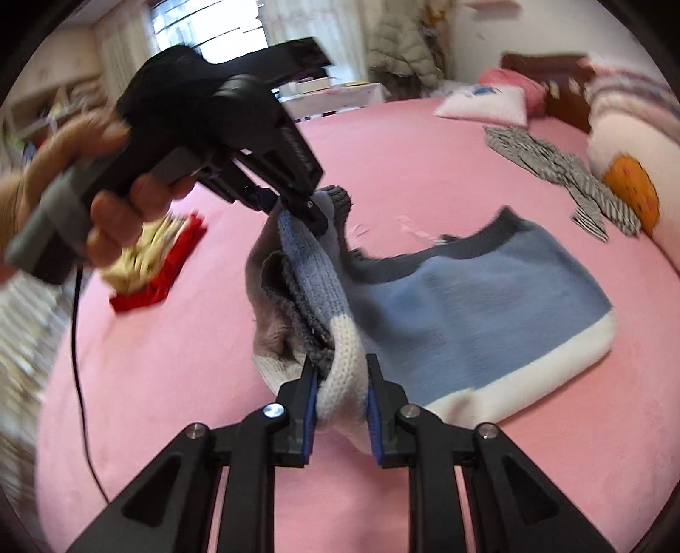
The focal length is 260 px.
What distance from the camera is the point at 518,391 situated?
182 mm

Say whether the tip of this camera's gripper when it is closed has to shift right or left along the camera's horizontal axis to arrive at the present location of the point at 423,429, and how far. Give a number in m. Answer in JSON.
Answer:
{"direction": "right", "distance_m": 0.023}

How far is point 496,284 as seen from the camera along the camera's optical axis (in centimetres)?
26.1

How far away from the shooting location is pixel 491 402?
182 mm

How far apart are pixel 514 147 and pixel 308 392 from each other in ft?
2.724

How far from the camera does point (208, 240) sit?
0.472m

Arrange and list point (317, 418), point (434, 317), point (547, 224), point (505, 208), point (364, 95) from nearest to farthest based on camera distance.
point (317, 418)
point (434, 317)
point (505, 208)
point (547, 224)
point (364, 95)

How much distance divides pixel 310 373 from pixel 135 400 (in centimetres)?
33.7

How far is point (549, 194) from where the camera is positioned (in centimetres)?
42.0

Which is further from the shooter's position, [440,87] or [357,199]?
[440,87]

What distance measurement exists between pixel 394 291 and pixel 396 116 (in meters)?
1.005

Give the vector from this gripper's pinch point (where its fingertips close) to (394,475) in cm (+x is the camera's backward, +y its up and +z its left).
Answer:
(-5.3, -12.0, -4.5)

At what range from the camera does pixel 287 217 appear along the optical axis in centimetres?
14.7

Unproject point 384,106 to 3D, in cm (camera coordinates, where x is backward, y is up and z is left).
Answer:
(-110.2, 98.2, -22.9)

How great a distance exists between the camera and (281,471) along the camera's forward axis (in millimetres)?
196

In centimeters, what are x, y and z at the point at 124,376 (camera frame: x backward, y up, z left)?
(-28.4, -12.8, 33.4)

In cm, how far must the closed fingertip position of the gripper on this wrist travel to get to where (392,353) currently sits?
11.3

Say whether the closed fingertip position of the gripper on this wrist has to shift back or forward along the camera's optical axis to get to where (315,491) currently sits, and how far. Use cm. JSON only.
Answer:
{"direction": "forward", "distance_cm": 5.2}

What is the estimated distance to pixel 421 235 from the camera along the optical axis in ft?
1.229

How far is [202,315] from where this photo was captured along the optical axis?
1.114 feet

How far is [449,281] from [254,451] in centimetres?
26.4

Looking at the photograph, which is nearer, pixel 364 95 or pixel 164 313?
pixel 164 313

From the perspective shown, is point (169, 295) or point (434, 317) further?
point (169, 295)

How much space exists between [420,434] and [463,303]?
219 mm

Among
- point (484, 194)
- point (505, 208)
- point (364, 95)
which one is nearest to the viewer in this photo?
point (505, 208)

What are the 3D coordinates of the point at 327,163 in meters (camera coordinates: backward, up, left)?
(-0.617, 0.336, 0.034)
